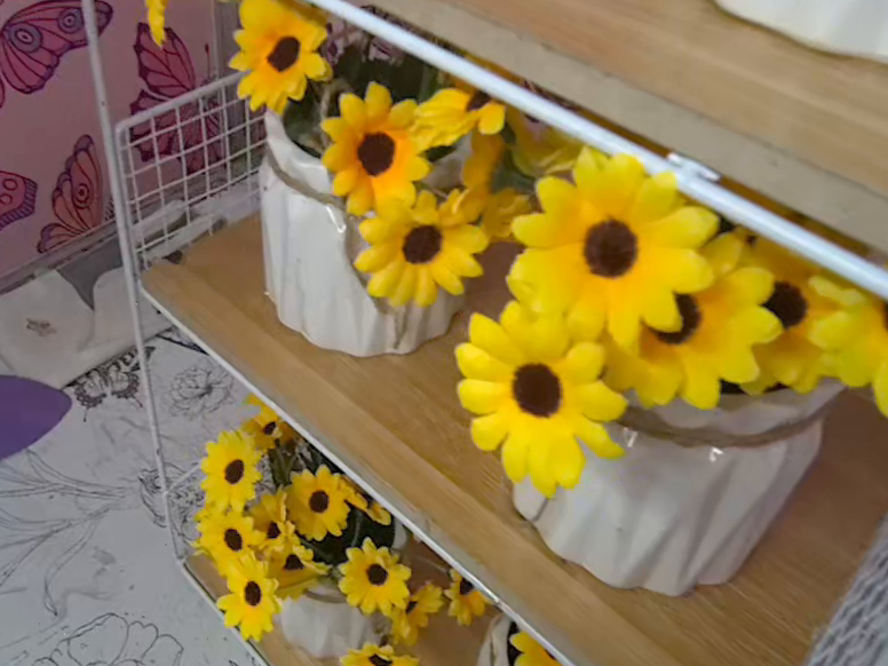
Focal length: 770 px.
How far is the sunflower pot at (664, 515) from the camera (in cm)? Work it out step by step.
True size ~ 7.9 cm
Edge pixels: (530, 520), (798, 482)
Apparent size = sqrt((798 - 530)**2 + (520 - 482)**2) = 271 px
Depth = focal length * true size / apparent size = 770 * 7.9 / 271 = 22.4 cm
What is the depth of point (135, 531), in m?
0.558
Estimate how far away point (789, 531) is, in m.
0.269
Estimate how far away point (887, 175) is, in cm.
12.5
